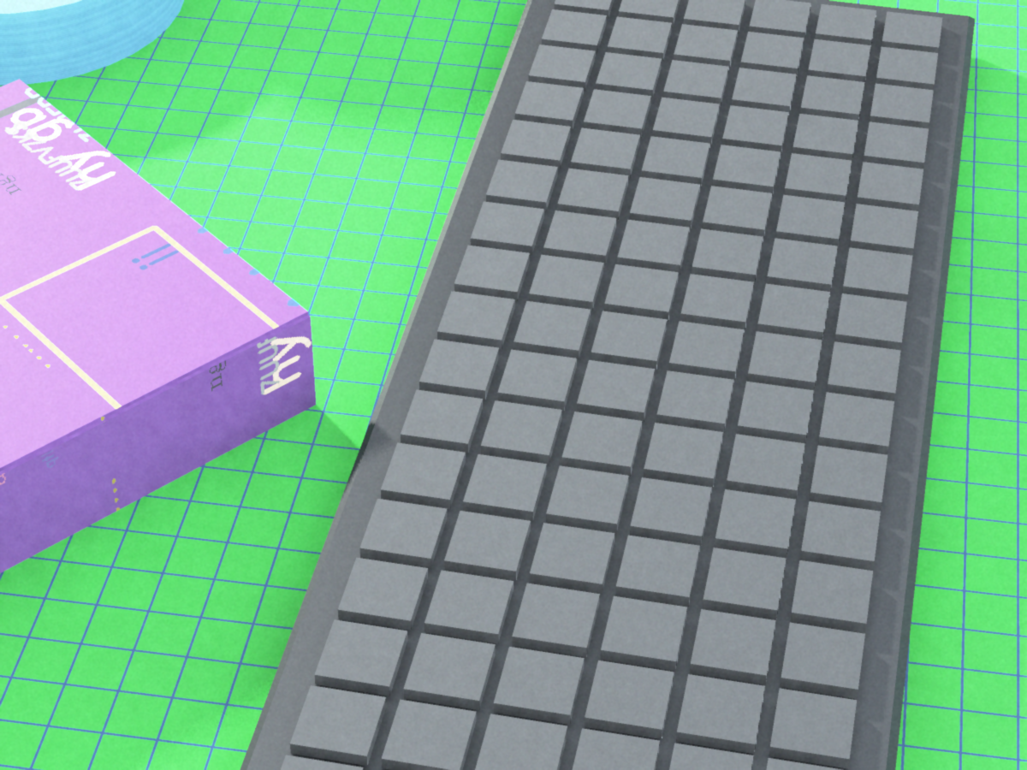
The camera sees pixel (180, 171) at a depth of 66 centimeters.
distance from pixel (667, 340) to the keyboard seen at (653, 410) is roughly 3 centimeters
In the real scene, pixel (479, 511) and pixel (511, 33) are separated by 22 centimeters, point to point.
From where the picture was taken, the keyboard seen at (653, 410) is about 56 centimeters away.
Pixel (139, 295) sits 57 centimeters from the camera.
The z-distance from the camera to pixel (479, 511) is 53 centimeters.
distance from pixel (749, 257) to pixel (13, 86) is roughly 20 centimeters
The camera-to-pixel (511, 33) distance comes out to 71 centimeters.
